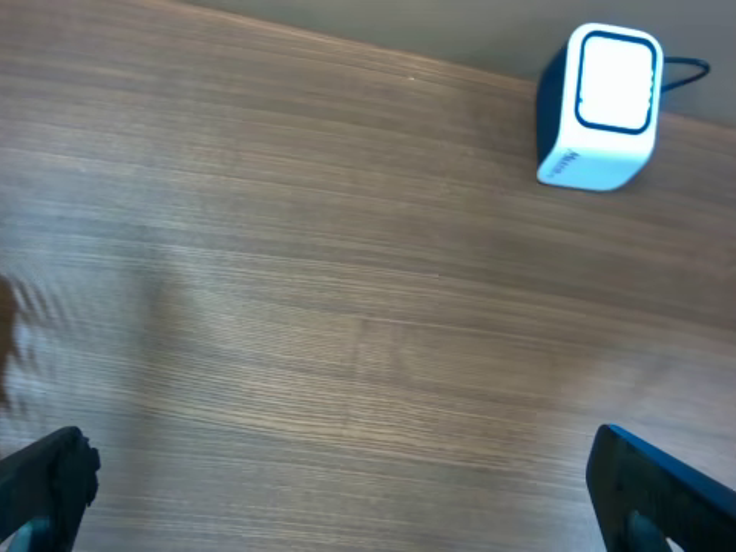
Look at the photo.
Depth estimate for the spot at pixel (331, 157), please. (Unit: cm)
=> 45.1 centimetres
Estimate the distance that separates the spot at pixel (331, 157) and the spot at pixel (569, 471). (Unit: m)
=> 0.331 metres
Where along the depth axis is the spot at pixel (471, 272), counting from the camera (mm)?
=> 441 millimetres
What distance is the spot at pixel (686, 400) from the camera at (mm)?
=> 442 millimetres
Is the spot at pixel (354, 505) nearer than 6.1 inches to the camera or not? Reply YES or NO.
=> NO
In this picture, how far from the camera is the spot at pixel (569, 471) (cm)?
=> 40.4 centimetres
